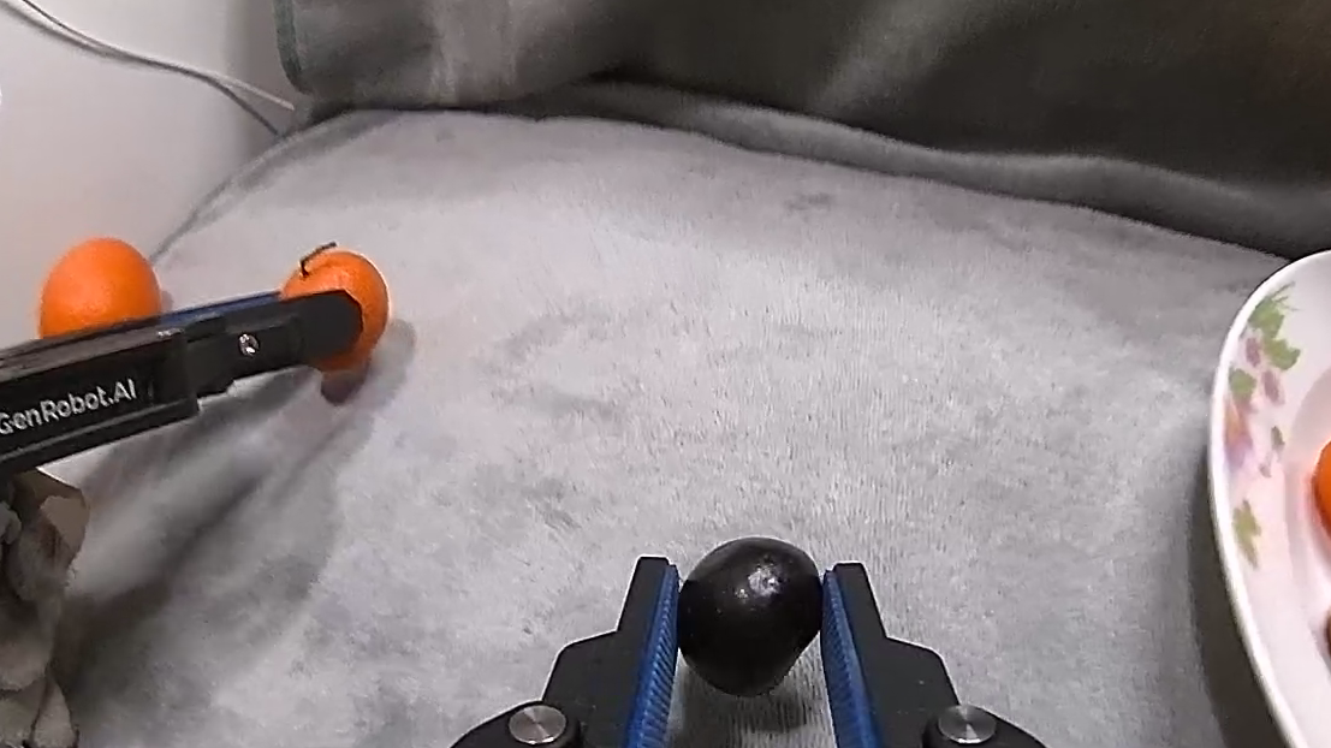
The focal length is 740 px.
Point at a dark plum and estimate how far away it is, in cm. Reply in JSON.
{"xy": [749, 615], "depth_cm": 11.4}
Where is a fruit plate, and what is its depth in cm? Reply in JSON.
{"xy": [1326, 312], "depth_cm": 14.5}
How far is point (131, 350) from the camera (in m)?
0.112
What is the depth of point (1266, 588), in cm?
10.5
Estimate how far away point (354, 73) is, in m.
0.321
